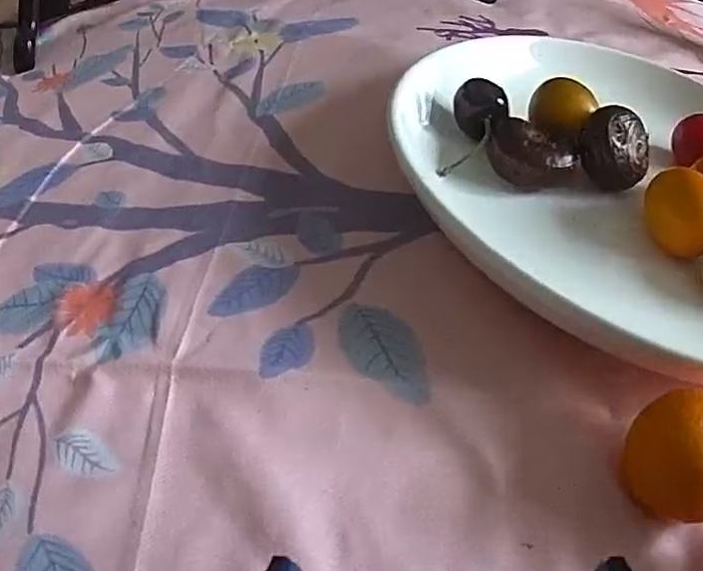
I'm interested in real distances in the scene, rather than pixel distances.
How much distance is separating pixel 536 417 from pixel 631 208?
0.431ft

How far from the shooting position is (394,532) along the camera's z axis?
159 mm

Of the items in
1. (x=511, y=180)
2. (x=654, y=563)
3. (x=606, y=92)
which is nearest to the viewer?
(x=654, y=563)

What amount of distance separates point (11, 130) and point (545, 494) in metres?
0.341

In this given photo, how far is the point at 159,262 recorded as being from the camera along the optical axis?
0.233 m

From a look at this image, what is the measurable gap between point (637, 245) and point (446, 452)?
0.135 m

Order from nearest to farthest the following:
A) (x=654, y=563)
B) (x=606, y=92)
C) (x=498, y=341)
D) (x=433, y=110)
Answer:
(x=654, y=563) → (x=498, y=341) → (x=433, y=110) → (x=606, y=92)

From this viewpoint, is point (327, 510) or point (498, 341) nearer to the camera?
point (327, 510)

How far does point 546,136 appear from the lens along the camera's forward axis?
0.264m

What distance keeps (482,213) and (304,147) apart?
3.71 inches

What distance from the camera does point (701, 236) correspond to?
223 millimetres

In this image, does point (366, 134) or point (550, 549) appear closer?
point (550, 549)

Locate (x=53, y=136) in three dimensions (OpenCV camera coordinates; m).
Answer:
(-0.166, -0.088, 0.310)

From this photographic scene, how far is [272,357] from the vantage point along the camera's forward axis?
0.201 meters

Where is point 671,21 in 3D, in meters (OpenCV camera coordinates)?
(0.309, -0.289, 0.534)

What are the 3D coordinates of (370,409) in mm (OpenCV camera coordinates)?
(6, 38, 188)

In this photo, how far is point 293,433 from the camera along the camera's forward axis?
0.591ft

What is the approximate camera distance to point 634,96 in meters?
0.333

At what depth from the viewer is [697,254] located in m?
0.230

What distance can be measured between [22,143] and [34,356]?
170 millimetres

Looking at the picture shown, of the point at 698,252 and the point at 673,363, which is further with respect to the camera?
the point at 698,252

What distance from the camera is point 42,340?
0.205 metres

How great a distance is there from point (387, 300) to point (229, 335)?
57 millimetres
